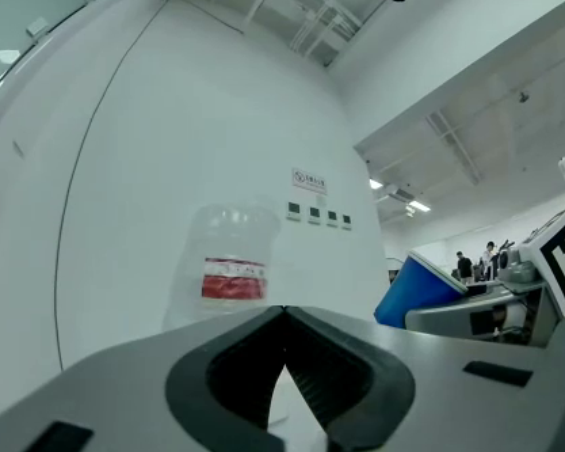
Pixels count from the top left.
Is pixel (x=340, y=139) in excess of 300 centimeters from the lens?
no

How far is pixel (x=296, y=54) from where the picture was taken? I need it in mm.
1714 millimeters

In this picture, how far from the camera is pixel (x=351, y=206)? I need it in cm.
137.6 centimeters

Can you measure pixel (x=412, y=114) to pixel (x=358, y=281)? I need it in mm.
1302 millimeters

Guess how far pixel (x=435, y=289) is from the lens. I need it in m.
0.156 meters

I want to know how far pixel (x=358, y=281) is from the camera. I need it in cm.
118.8 centimeters

